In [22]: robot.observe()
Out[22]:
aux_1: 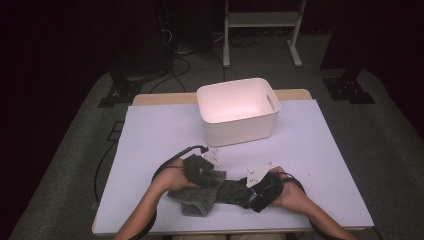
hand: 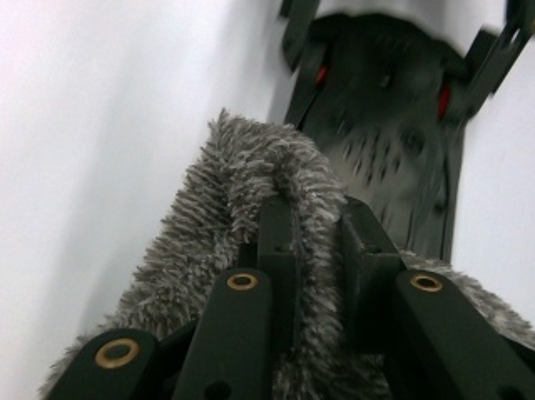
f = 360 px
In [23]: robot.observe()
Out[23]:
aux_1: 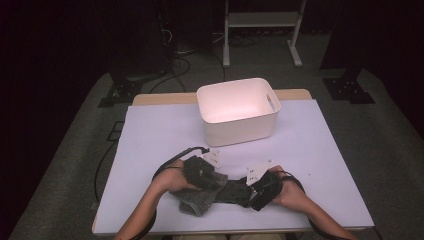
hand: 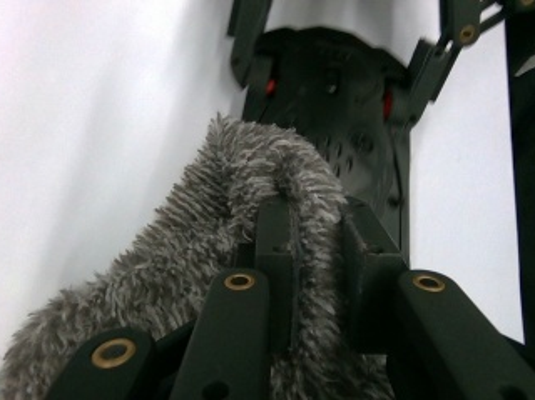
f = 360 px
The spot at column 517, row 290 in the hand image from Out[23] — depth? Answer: 16.0 cm
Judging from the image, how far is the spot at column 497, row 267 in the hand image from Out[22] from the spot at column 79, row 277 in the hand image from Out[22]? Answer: 17.6 cm
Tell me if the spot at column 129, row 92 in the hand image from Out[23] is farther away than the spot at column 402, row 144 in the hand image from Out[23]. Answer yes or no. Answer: yes
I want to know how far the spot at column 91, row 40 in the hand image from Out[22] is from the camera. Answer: 17.3 cm
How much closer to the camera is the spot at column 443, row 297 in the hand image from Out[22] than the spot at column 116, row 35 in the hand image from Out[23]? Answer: 11.2 cm
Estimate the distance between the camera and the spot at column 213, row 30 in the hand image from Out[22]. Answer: 17.7 cm
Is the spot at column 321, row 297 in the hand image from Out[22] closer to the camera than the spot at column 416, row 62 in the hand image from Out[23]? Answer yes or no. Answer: yes
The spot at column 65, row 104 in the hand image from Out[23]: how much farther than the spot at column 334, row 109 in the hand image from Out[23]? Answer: 2.2 cm
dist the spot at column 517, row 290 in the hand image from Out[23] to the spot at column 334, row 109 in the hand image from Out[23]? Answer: 11.8 cm
